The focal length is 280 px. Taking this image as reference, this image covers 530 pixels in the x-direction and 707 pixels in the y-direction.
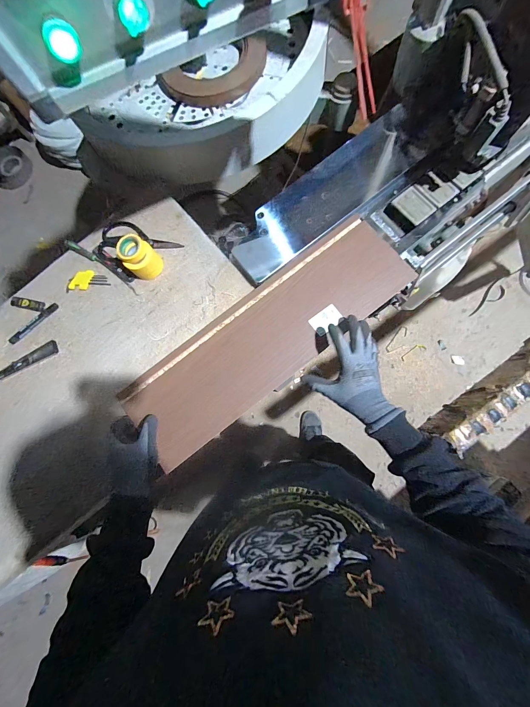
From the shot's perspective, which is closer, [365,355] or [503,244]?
[365,355]

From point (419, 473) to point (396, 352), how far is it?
122.7 centimetres

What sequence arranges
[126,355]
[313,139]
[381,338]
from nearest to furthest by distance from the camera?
[126,355] < [313,139] < [381,338]

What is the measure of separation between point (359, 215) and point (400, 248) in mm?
110

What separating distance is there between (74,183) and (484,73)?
2211 mm

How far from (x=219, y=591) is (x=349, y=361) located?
0.357 meters

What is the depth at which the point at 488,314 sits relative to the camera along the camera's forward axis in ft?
4.988

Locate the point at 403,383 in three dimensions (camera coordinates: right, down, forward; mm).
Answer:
(742, 161, 1490)

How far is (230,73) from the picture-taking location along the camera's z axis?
2.250 feet

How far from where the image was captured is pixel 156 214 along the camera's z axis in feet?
2.123

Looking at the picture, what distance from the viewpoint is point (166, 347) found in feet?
1.962

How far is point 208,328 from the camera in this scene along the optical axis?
58.7 centimetres

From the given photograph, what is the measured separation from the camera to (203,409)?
55.0cm

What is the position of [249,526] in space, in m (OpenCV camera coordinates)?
(-0.018, 0.199, 0.320)

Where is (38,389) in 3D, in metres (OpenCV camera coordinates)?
(-0.494, 0.079, 0.606)

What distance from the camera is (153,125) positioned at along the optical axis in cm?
68.1

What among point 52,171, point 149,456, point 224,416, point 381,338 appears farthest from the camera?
point 52,171

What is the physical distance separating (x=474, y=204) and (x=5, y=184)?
2545mm

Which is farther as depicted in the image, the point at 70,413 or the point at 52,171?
the point at 52,171

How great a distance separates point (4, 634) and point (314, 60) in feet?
9.076

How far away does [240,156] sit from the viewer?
620 millimetres

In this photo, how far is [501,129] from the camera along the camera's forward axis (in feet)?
1.562

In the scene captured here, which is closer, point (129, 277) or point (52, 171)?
point (129, 277)
